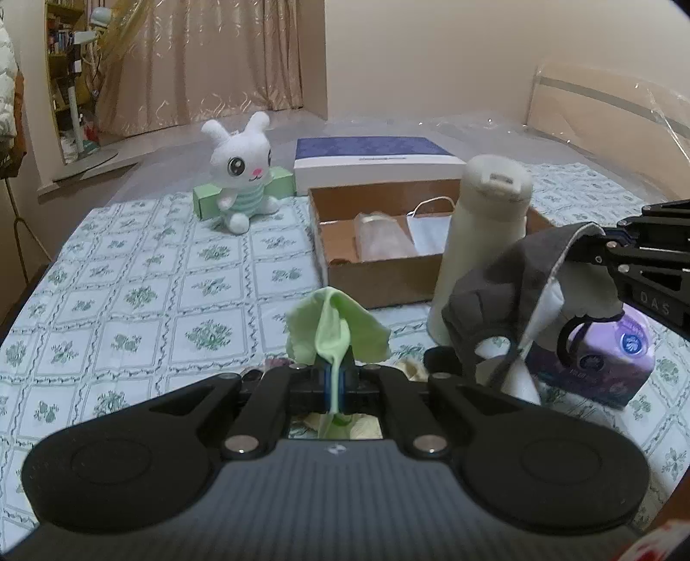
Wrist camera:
> What distance is the surface at 335,58 from the camera at (cm)?
About 115.7 centimetres
> Estimate the real-world distance between the surface at 282,157 and the open brown cardboard box @ 367,276. In cm, please.
About 57.1 centimetres
> which of the striped green shirt and the surface at 66,193 does the camera see from farther away
The surface at 66,193
> whether the surface at 198,266 is farther from the viewer than the surface at 318,120
(yes/no)
No
